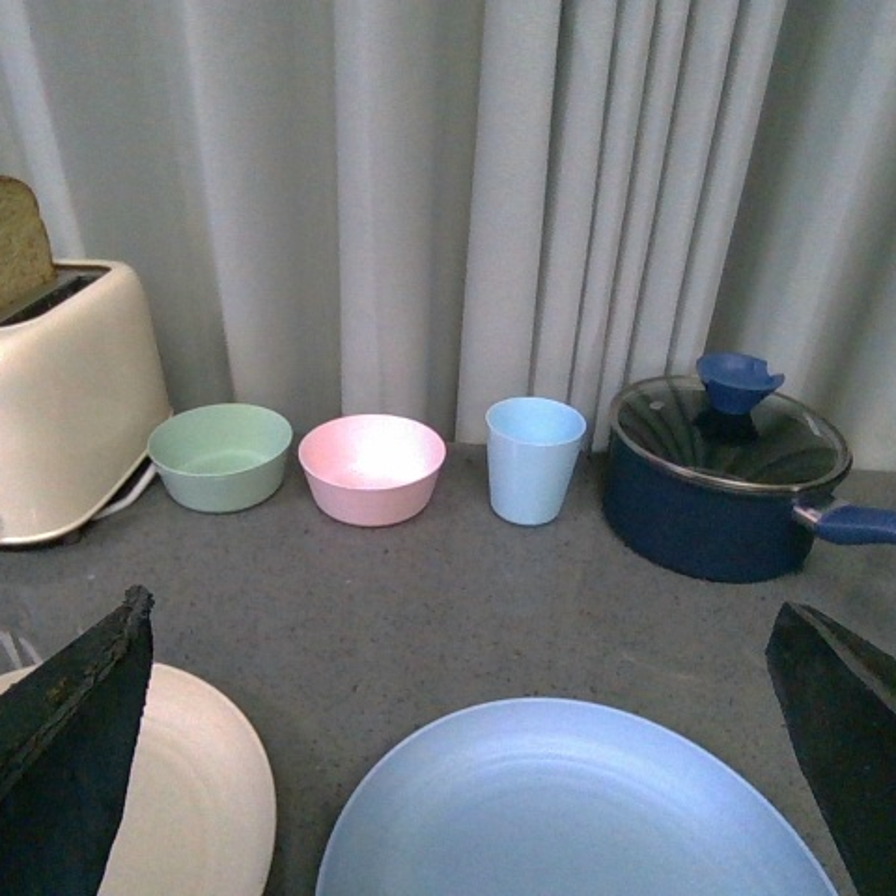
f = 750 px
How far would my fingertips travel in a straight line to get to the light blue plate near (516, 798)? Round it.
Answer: 31cm
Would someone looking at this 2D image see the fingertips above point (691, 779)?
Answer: yes
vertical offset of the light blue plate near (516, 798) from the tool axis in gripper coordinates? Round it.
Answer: 27cm down
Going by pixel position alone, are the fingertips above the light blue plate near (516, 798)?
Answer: yes
